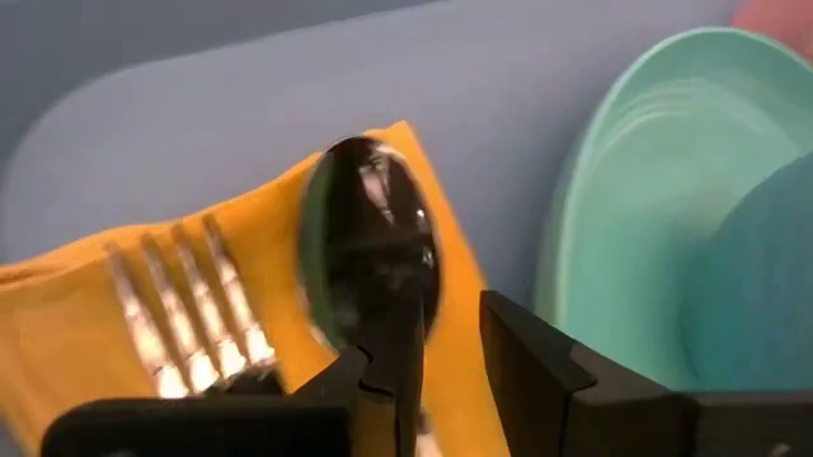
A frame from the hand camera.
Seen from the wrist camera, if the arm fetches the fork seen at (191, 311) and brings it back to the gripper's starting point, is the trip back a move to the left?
no
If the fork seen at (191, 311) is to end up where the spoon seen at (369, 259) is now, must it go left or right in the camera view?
right
